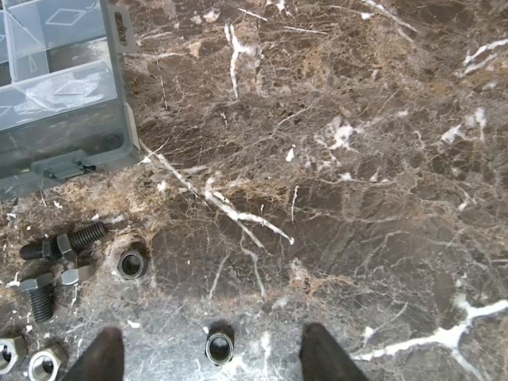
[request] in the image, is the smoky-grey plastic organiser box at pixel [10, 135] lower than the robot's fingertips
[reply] no
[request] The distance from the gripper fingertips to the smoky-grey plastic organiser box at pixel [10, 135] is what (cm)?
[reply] approximately 27.4 cm
